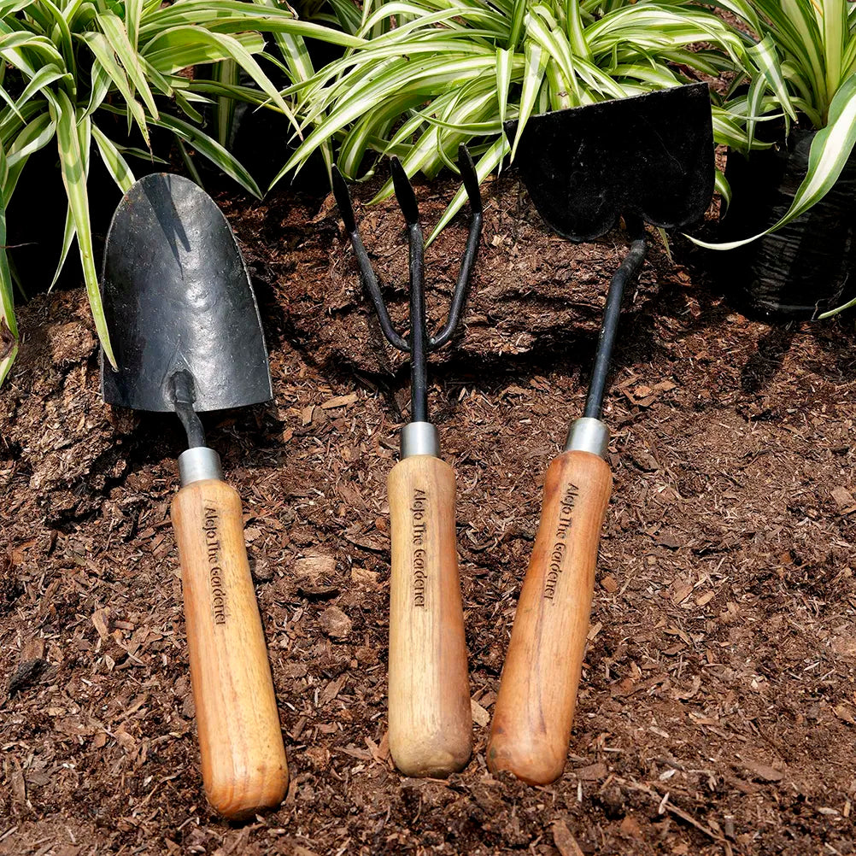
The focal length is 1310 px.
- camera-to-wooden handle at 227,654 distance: 51.4 centimetres
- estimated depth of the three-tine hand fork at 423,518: 53.8 centimetres
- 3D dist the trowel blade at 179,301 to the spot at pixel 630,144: 22.5 centimetres
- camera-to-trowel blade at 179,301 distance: 62.6 centimetres
